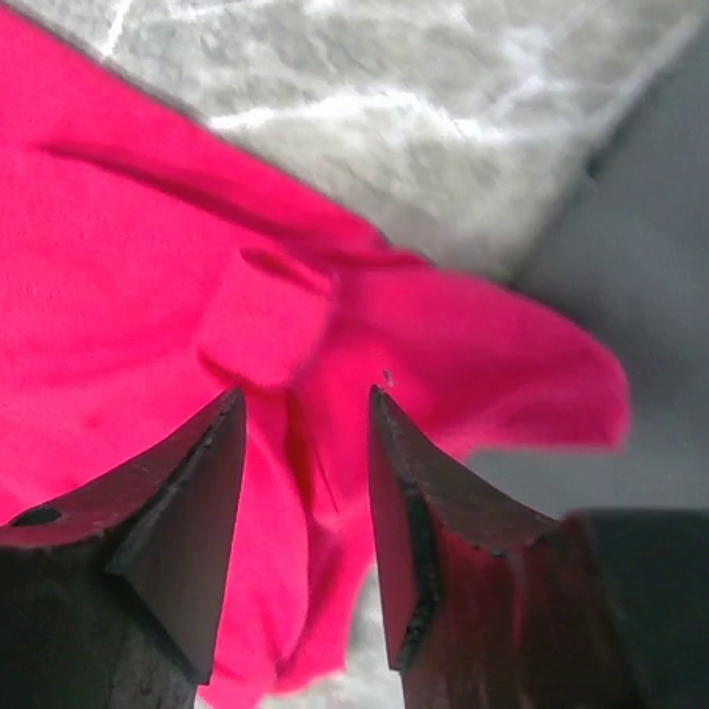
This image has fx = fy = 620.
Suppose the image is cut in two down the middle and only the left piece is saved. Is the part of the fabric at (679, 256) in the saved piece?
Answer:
no
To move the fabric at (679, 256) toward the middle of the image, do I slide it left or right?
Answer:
left
